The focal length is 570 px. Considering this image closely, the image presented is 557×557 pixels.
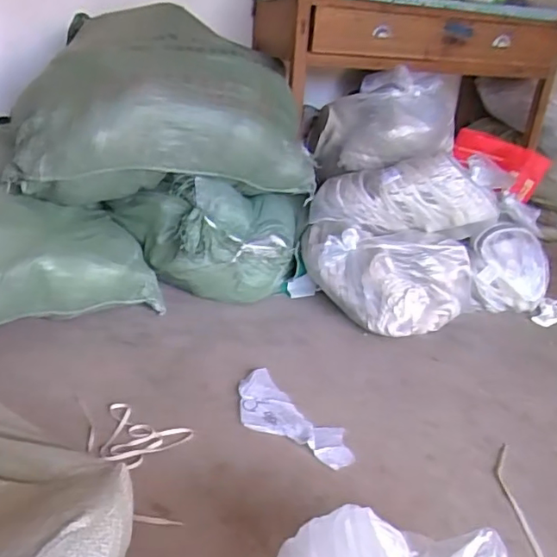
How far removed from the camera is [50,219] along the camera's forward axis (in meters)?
1.378

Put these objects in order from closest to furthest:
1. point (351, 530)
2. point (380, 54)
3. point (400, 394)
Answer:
point (351, 530) → point (400, 394) → point (380, 54)

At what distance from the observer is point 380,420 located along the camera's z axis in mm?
1100

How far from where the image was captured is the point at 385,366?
128.7 centimetres

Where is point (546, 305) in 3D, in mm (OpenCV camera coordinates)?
(756, 77, 1600)

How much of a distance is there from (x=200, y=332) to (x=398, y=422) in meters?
0.526

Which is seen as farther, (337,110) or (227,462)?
(337,110)

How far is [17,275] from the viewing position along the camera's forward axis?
1228 millimetres

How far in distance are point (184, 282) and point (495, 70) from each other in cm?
133.1

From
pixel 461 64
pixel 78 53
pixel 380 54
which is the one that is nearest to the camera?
pixel 78 53

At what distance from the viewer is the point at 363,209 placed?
5.102 ft

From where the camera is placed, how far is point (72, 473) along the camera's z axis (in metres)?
0.653

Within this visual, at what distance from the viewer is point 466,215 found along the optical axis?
1500mm

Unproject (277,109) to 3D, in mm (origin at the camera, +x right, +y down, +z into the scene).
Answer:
(-3, -432, 1445)

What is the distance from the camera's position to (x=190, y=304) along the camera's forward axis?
1525 millimetres

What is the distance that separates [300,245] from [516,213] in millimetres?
643

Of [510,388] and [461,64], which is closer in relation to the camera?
[510,388]

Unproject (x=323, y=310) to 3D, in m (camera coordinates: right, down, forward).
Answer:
(0.123, 0.088, 1.540)

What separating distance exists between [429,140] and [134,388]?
3.462 feet

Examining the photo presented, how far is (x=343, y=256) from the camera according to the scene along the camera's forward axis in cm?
145.4

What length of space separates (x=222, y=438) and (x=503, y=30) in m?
1.559

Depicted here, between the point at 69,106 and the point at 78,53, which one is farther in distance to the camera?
the point at 78,53

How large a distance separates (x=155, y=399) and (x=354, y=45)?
122.1 cm
